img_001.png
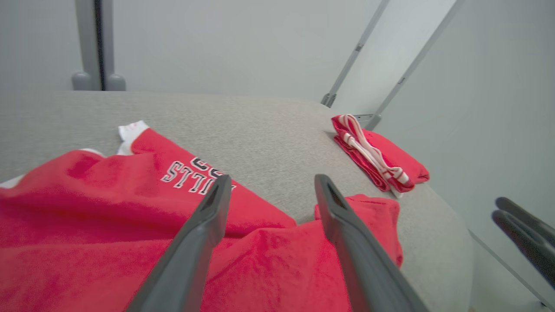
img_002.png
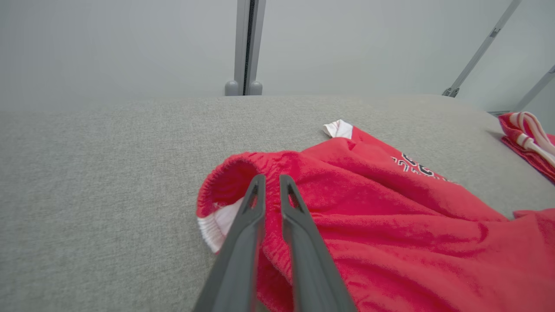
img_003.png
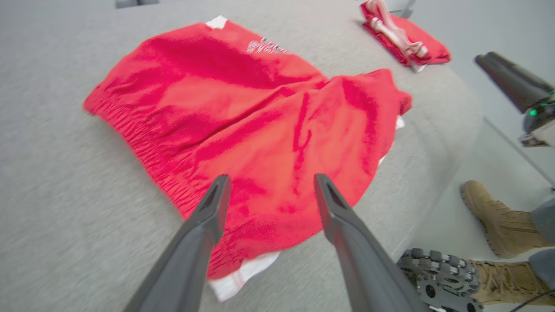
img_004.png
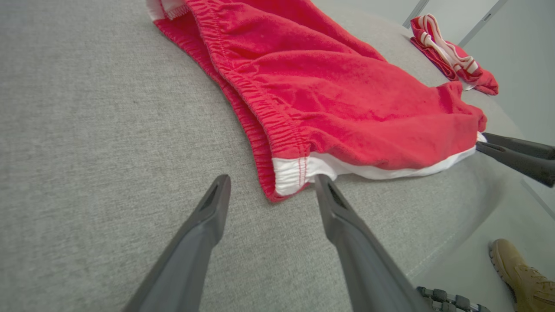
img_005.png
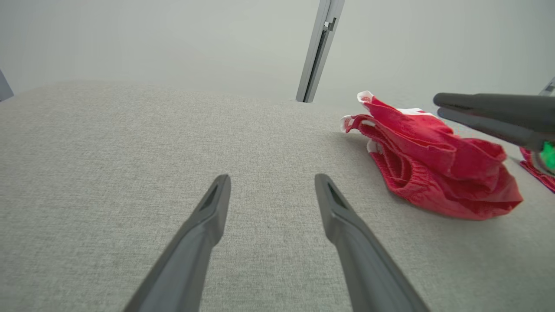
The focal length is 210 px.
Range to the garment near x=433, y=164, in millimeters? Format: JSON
{"value_mm": 198}
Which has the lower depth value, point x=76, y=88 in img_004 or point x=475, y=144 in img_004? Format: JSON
{"value": "point x=76, y=88 in img_004"}
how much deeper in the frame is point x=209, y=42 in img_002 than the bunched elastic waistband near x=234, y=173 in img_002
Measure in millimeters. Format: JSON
{"value_mm": 403}
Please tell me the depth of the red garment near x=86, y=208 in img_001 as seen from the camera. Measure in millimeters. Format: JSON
{"value_mm": 107}
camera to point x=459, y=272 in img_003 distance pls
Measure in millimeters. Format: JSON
{"value_mm": 378}
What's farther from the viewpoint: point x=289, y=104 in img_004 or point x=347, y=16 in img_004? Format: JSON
{"value": "point x=347, y=16 in img_004"}
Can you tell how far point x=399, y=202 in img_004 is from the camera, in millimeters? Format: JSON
{"value_mm": 171}
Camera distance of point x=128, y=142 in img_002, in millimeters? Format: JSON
{"value_mm": 196}
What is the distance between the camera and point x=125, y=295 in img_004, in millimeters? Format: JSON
{"value_mm": 86}
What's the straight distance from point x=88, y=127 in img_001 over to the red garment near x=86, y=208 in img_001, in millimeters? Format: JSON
{"value_mm": 147}
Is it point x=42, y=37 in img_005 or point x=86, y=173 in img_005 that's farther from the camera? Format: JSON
{"value": "point x=42, y=37 in img_005"}
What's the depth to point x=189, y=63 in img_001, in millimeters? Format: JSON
{"value_mm": 624}
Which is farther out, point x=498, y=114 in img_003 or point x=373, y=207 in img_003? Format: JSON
{"value": "point x=498, y=114 in img_003"}
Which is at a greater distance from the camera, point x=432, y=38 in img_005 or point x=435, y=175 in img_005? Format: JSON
{"value": "point x=432, y=38 in img_005"}
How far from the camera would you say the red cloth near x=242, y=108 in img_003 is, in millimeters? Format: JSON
{"value_mm": 211}
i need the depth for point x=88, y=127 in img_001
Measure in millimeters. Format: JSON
{"value_mm": 210}
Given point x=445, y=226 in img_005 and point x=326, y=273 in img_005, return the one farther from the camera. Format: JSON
{"value": "point x=445, y=226 in img_005"}
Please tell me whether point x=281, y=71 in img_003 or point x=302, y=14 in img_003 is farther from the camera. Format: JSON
{"value": "point x=302, y=14 in img_003"}
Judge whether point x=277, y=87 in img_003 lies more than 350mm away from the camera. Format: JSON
{"value": false}
